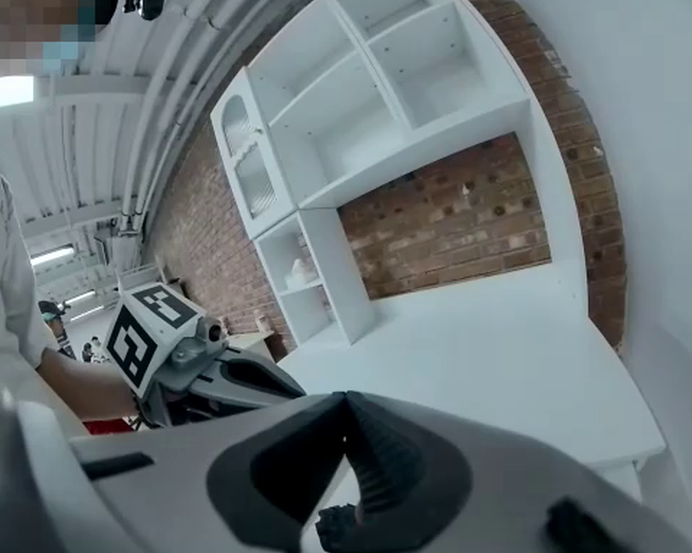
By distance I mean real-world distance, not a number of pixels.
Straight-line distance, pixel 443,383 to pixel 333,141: 93.3 centimeters.
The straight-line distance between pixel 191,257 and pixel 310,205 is 193.5 centimeters.
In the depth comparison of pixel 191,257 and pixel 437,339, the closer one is pixel 437,339.
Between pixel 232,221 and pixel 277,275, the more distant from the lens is pixel 232,221.
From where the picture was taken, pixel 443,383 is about 42.1 centimeters away.
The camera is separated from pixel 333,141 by 83.0 centimeters.
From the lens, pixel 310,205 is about 72.6 centimeters away.
